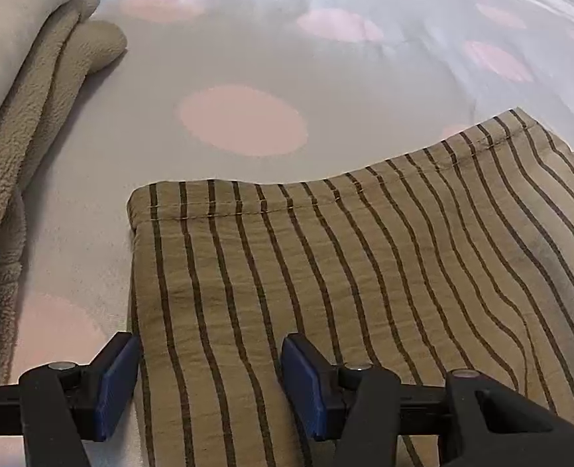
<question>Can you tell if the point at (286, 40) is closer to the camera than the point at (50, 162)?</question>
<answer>No</answer>
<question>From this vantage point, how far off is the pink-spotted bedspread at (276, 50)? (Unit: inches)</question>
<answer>13 inches</answer>
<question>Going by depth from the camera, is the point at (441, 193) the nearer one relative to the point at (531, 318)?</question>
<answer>No</answer>
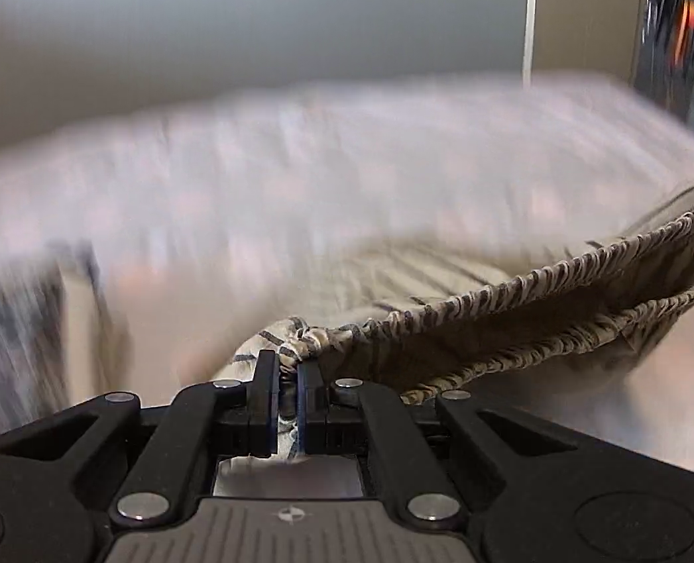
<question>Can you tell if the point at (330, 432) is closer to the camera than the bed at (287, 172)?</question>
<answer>Yes</answer>
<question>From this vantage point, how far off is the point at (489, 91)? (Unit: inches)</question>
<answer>42 inches</answer>
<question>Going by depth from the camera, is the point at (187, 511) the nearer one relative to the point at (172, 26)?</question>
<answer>Yes</answer>
